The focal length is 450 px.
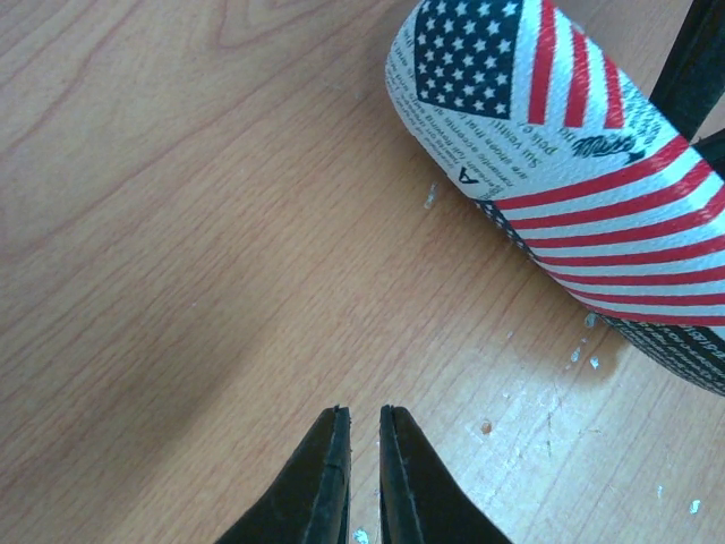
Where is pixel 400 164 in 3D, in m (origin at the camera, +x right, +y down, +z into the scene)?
(0.015, -0.039, 0.159)

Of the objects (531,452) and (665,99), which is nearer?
(665,99)

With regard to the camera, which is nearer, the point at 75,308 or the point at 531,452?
the point at 75,308

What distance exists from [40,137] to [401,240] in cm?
11.5

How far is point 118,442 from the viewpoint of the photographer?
0.402 ft

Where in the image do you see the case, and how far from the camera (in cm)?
[566, 147], 10.5 cm

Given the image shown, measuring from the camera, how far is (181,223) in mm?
135

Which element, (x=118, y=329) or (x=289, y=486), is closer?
(x=289, y=486)

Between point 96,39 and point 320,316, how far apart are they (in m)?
0.111

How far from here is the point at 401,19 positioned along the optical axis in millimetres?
167

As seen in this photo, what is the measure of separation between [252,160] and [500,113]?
0.256ft

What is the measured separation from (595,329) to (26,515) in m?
0.192

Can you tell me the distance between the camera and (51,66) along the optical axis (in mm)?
131

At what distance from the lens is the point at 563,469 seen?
0.523ft

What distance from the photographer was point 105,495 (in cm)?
12.0

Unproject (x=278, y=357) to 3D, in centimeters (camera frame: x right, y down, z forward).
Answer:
(-2.5, 2.6, 13.8)

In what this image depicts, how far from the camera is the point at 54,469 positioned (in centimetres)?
11.8

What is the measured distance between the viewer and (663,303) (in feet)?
0.389
